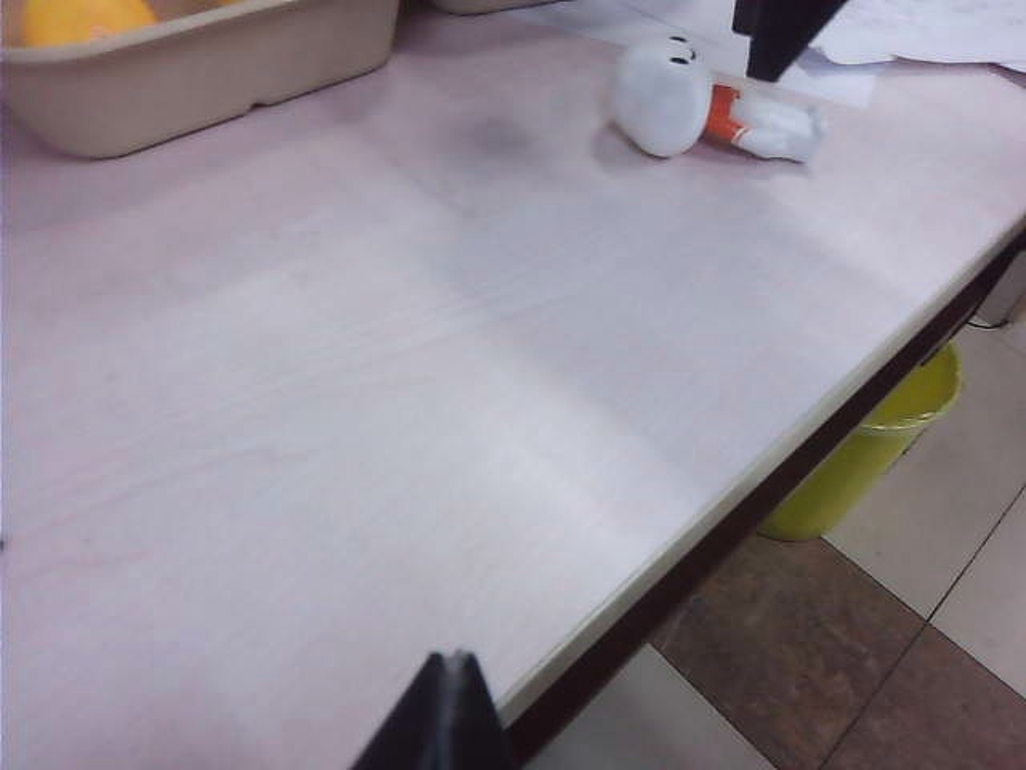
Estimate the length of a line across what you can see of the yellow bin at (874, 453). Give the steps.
Real size ≈ 31.3 cm
Opposite edges: (783, 539), (960, 360)
Apparent size = √((960 − 783)² + (539 − 360)²) = 252 px
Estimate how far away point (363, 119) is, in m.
0.302
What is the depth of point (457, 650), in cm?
16.4
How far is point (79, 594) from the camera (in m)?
0.168
